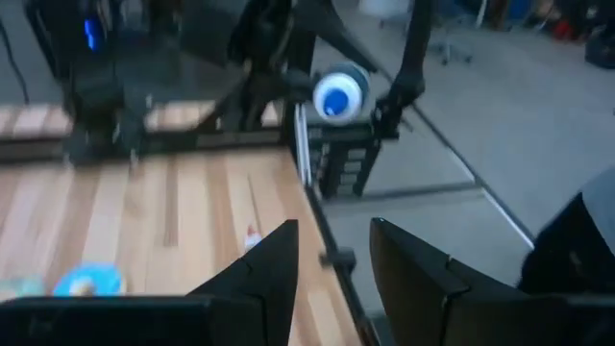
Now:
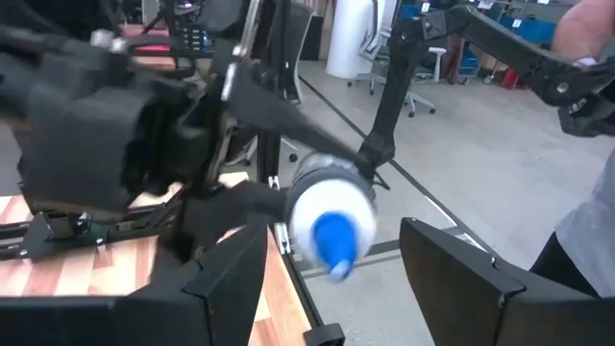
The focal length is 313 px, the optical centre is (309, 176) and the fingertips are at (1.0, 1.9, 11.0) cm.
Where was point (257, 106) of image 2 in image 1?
[311, 13]
